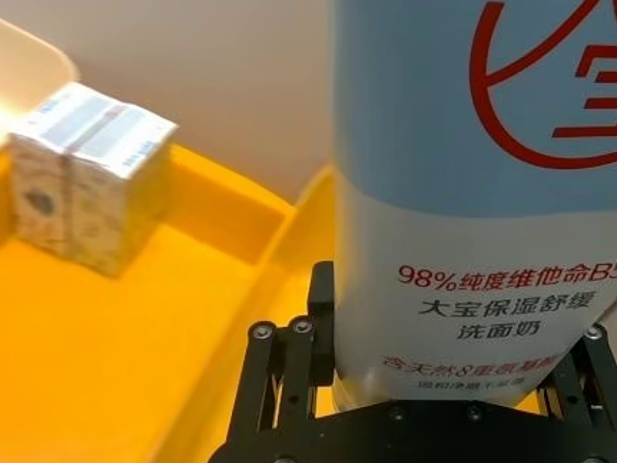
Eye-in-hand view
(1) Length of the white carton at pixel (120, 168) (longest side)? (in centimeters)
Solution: Approx. 11.4 cm
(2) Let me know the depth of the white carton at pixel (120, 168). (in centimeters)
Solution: Approx. 32.1 cm
